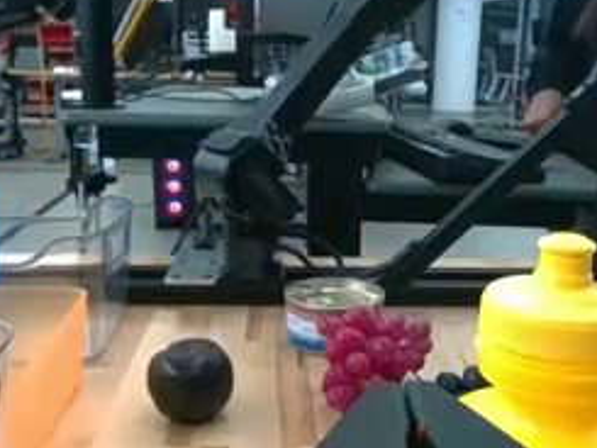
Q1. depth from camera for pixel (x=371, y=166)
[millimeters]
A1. Maybe 1125 mm.

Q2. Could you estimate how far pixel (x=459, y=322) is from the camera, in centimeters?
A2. Depth: 73.8 cm.

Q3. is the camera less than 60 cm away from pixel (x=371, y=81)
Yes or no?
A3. no

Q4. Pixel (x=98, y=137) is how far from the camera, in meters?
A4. It's 1.151 m away.

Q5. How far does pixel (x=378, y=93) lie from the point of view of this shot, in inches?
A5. Roughly 50.1 in.

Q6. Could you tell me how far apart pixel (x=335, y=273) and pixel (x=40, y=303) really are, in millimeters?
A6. About 332 mm, straight-line.

